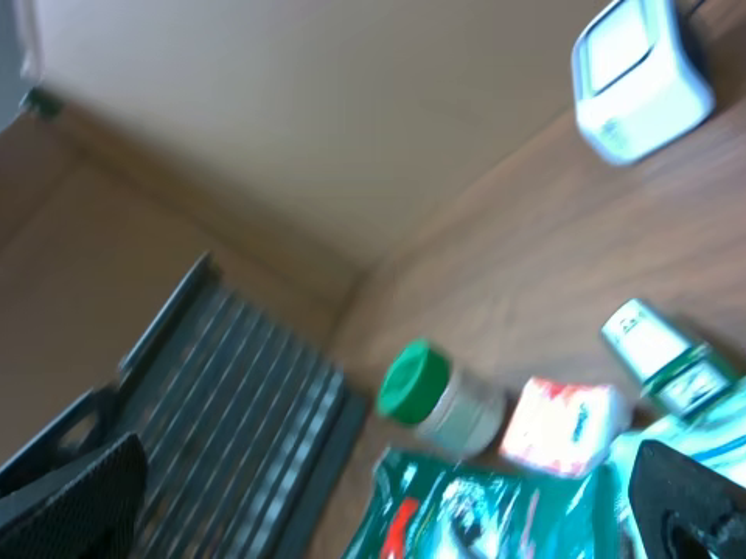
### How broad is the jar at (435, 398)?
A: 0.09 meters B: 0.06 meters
B: 0.06 meters

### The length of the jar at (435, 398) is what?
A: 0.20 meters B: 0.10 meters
B: 0.10 meters

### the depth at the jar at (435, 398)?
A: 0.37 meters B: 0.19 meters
A: 0.37 meters

